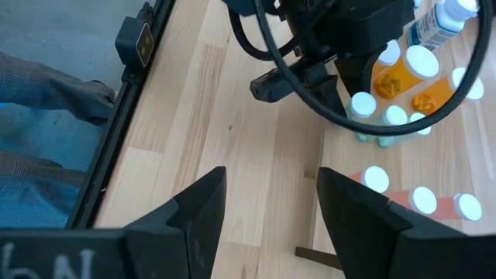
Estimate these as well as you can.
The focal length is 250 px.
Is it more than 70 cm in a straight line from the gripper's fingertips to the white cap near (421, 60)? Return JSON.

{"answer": false}

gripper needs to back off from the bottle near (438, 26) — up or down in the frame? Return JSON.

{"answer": "down"}

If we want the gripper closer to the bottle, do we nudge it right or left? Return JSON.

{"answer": "right"}

